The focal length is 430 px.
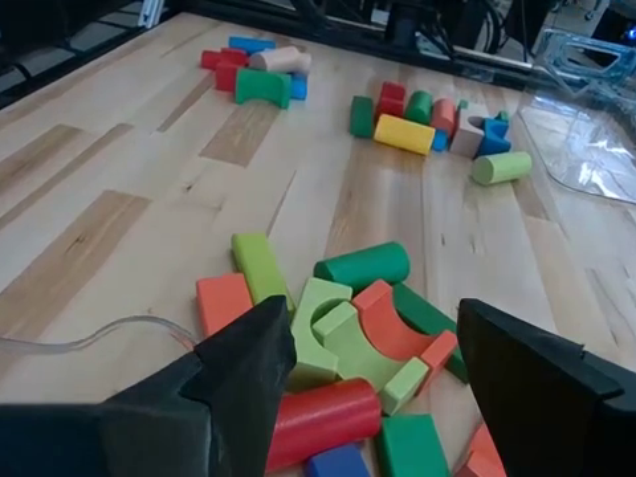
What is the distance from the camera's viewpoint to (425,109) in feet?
1.58

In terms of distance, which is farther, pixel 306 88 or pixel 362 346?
pixel 306 88

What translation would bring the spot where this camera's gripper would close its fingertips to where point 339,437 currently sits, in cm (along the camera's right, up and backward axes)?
(-0.5, -7.5, -9.1)

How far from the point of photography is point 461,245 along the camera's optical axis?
35.6 cm

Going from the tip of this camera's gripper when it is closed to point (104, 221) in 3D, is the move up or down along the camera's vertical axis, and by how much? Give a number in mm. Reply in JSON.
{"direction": "up", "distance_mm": 31}

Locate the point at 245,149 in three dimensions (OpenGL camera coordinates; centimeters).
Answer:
(-6.9, 8.7, -41.9)

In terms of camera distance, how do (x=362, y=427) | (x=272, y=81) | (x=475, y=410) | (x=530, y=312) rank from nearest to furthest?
1. (x=362, y=427)
2. (x=475, y=410)
3. (x=530, y=312)
4. (x=272, y=81)

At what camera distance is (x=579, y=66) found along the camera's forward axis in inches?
23.66

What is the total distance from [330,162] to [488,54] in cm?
47.6

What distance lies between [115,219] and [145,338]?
111mm

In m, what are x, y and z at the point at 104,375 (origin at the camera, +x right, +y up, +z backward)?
(-0.111, -0.071, -0.227)

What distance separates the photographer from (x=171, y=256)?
29.8cm

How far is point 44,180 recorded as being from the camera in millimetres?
336

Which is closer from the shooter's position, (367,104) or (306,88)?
(367,104)

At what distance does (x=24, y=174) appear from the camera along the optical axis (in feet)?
1.11

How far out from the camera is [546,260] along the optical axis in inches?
14.11

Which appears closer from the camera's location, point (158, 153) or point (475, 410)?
point (475, 410)

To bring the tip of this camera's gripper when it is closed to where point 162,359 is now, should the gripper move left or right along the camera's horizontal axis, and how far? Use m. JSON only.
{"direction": "left", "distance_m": 0.101}

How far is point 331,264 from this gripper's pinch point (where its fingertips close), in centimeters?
16.7

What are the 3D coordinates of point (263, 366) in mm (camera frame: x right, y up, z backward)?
(-10, -25, -83)

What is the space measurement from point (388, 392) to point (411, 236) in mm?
170

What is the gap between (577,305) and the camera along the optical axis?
32.3 cm

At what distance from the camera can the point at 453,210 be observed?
0.40m

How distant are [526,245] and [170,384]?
37.1 centimetres

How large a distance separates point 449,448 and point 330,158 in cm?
28.7

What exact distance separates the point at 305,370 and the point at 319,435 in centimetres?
3.3

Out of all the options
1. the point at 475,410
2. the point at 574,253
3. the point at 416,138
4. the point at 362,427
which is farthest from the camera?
the point at 416,138
